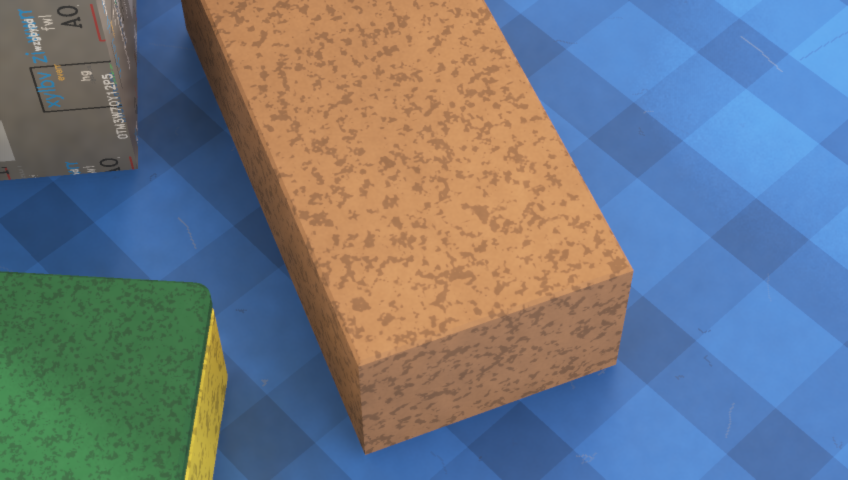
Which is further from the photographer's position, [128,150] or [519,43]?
[519,43]

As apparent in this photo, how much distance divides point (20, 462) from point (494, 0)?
7.23 inches

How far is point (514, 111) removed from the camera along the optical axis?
36.9 cm

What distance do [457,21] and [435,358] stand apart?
0.274 feet

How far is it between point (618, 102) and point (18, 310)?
16.1 cm

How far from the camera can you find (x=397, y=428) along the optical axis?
0.364 meters

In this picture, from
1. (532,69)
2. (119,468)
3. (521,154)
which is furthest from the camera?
(532,69)

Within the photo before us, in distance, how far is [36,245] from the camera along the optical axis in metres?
0.400

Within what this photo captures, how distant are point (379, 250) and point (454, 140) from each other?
32 mm

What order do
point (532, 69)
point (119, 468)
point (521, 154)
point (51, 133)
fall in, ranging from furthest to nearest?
point (532, 69) → point (51, 133) → point (521, 154) → point (119, 468)

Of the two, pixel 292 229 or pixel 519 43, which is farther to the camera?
pixel 519 43

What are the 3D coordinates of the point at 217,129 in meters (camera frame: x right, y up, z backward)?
(-0.051, 0.027, -0.418)

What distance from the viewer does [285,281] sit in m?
0.394

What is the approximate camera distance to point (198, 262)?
39.7cm

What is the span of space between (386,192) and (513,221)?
28mm

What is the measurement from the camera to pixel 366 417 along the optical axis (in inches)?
13.94

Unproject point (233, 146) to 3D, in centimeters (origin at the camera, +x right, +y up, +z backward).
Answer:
(-4.7, 2.3, -41.5)

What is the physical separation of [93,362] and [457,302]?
7.4cm

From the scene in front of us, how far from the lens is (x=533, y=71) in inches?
16.85

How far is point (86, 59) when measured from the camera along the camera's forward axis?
375 millimetres

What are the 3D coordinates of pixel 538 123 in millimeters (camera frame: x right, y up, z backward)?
(25, 25, -367)

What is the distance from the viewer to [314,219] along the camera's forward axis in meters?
0.353
